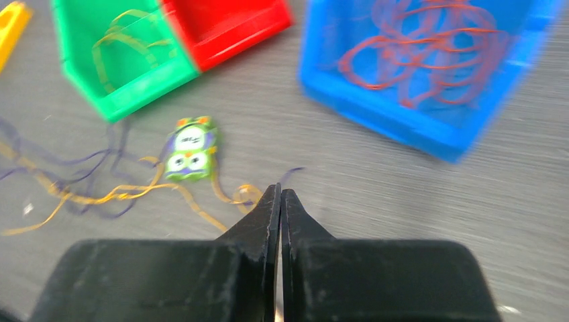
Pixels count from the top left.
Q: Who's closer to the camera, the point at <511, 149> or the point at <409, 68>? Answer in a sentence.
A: The point at <511, 149> sits closer.
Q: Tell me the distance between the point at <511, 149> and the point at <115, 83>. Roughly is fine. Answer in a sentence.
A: They're about 44 cm apart.
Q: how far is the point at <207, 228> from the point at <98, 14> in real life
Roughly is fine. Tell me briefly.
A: Estimated: 33 cm.
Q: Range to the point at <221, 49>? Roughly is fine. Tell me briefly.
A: Depth: 32 cm.
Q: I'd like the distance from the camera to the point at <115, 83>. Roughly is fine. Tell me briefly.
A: Close to 37 cm.
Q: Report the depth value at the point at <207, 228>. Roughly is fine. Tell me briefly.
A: 29 cm or so.
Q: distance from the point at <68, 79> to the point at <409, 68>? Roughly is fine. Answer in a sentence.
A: That's roughly 46 cm.
